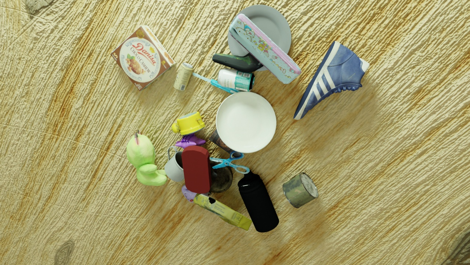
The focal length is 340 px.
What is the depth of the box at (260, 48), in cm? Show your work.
Edges: (232, 20), (295, 78)
True span ≈ 22.0 cm
Span in pixels = √((295 − 232)² + (78 − 20)²) = 86 px
Distance from the camera = focal length × true span / span in pixels = 340 × 22.0 / 86 = 87.0 cm
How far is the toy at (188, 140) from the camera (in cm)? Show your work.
Edges: (174, 145), (205, 140)
True span ≈ 10.0 cm
Span in pixels = √((205 − 174)² + (145 − 140)²) = 31 px
Distance from the camera = focal length × true span / span in pixels = 340 × 10.0 / 31 = 109.7 cm
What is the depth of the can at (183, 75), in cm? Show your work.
Edges: (188, 63), (177, 89)
True span ≈ 8.7 cm
Span in pixels = √((188 − 177)² + (89 − 63)²) = 28 px
Distance from the camera = focal length × true span / span in pixels = 340 × 8.7 / 28 = 105.6 cm
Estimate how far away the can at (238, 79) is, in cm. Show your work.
Edges: (218, 75), (254, 82)
True span ≈ 10.7 cm
Span in pixels = √((254 − 218)² + (82 − 75)²) = 37 px
Distance from the camera = focal length × true span / span in pixels = 340 × 10.7 / 37 = 98.3 cm
